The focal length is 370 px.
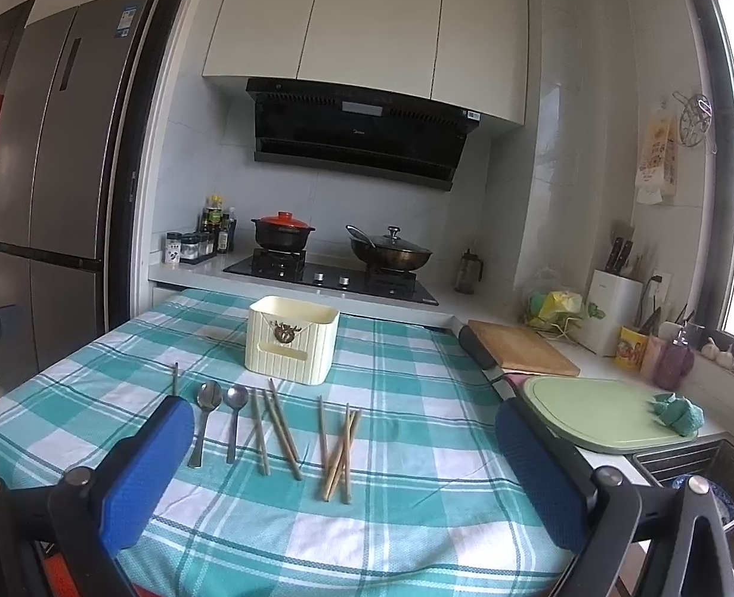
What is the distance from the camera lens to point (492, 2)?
1091 millimetres

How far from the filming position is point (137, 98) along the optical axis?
0.883 m

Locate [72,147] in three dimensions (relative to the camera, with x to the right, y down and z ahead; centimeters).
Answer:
(-105.6, -54.3, 91.9)

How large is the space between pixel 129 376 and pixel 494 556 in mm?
626

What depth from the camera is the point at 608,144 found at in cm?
96.6

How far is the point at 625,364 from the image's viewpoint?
88.1 centimetres

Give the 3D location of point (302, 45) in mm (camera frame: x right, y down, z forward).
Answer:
(-229, -948, 1121)

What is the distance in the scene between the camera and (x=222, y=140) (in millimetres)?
1539

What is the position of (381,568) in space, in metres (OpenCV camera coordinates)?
(0.019, 0.274, 0.299)

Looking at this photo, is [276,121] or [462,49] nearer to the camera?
[462,49]

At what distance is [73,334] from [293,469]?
47.70 inches

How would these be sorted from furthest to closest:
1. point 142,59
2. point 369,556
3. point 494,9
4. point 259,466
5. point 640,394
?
point 494,9 → point 142,59 → point 640,394 → point 259,466 → point 369,556

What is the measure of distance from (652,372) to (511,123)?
103.0 cm

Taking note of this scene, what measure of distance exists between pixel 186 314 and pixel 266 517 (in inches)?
27.48

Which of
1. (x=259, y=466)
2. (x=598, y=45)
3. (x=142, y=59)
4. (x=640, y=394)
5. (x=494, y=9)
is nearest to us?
(x=259, y=466)

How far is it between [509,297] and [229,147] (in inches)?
55.20

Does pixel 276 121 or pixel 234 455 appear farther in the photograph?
pixel 276 121

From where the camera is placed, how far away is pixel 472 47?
114.5cm

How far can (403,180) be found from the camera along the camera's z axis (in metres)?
1.587

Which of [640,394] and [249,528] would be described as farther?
[640,394]

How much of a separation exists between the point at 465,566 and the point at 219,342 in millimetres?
669

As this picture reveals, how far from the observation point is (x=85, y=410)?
0.410 metres

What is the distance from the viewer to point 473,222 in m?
1.685
